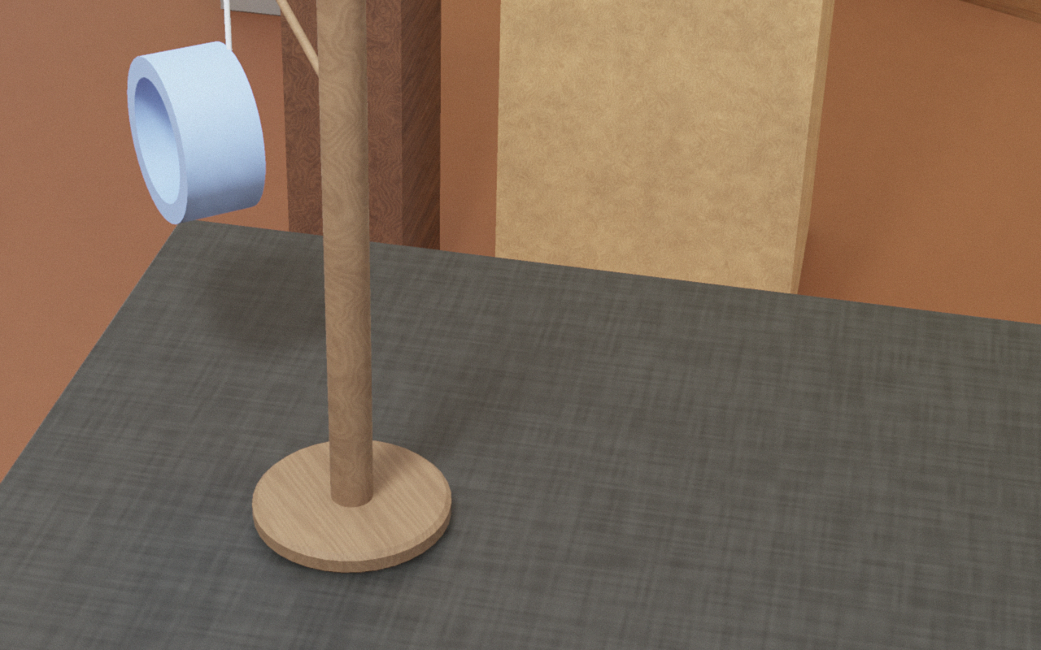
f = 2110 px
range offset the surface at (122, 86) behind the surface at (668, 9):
95 cm
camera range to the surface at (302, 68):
235 cm
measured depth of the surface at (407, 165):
242 cm
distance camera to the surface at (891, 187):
299 cm
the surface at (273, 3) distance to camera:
342 cm
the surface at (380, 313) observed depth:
142 cm
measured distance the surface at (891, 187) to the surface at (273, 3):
107 cm
